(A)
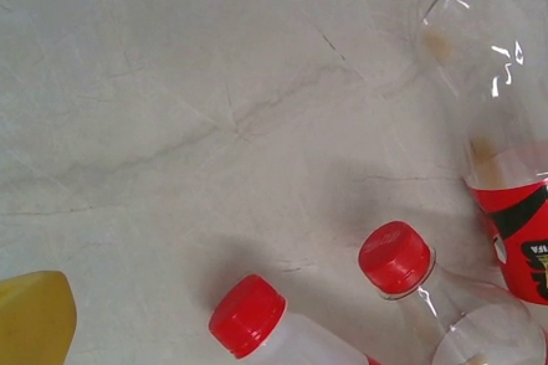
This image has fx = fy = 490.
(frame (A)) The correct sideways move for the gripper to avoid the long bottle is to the left.
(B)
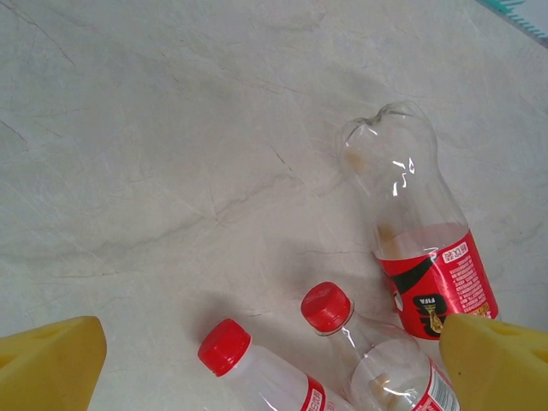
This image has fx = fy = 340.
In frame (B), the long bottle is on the right.
